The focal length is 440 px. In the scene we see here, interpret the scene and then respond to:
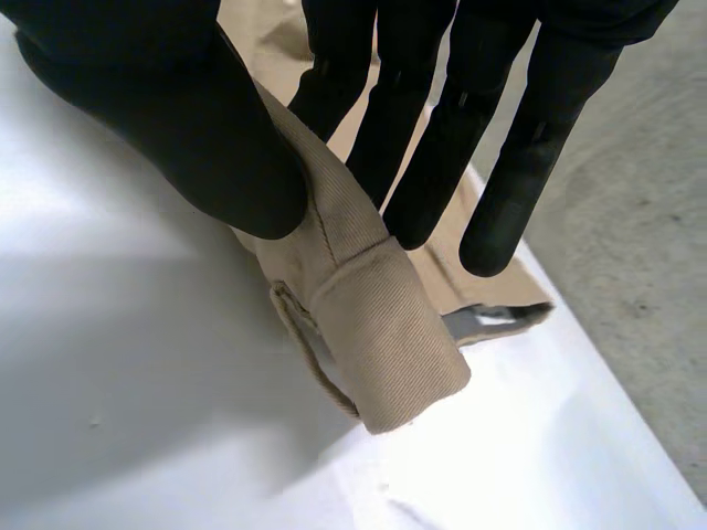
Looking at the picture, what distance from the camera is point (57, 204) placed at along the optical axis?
0.148 m

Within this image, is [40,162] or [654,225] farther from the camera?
[654,225]

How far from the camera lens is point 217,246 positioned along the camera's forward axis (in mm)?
186

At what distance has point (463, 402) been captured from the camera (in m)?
0.255

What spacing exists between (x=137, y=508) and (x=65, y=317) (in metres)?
0.058

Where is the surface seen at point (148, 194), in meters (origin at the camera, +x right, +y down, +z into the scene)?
(-0.082, -0.027, 0.178)

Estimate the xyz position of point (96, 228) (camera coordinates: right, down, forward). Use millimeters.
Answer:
(-90, -12, 153)

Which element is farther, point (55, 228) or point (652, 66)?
point (652, 66)

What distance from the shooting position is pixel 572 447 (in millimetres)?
328

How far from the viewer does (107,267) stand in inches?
5.80

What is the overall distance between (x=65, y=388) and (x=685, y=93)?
0.685 metres

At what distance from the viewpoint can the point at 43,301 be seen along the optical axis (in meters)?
0.127

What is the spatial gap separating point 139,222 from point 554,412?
32.6 cm

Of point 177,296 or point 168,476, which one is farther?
point 177,296

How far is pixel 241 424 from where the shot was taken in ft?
0.485

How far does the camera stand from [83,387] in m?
0.122

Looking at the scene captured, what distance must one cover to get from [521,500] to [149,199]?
0.810 ft

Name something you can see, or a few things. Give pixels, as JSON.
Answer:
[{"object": "tan cloth", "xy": [376, 332]}]
